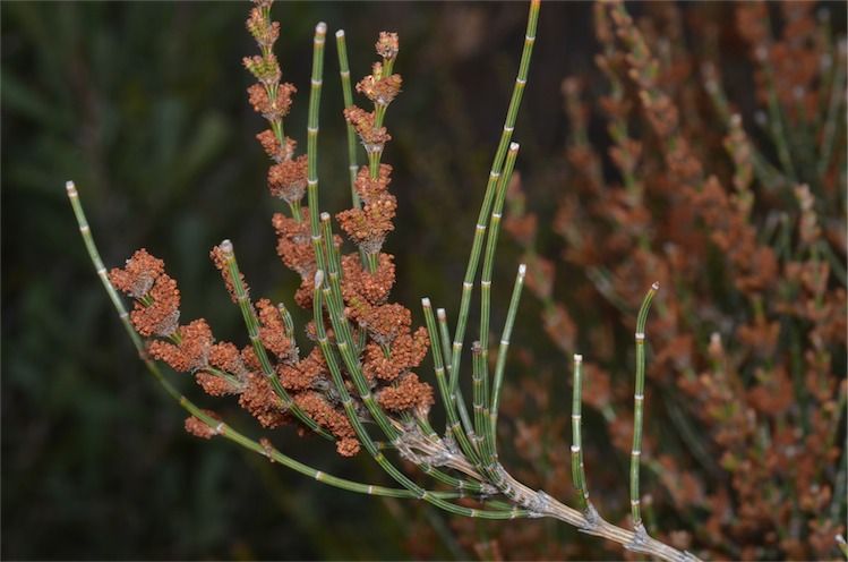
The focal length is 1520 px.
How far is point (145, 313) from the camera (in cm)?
16.6
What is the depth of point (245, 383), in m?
0.170
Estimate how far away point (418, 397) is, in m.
0.168
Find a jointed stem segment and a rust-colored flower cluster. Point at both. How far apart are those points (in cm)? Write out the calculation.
Jointed stem segment: at (640, 406), depth ~ 16.6 cm
Rust-colored flower cluster: at (228, 357), depth ~ 16.8 cm
Gap in the image plane ~ 4.6 cm
Depth gap = 16.8 - 16.6 = 0.2 cm
Straight-line distance = sqrt(gap in the image plane**2 + depth gap**2) = sqrt(4.6**2 + 0.2**2) = 4.6 cm
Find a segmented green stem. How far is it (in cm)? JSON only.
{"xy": [188, 402], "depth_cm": 17.5}
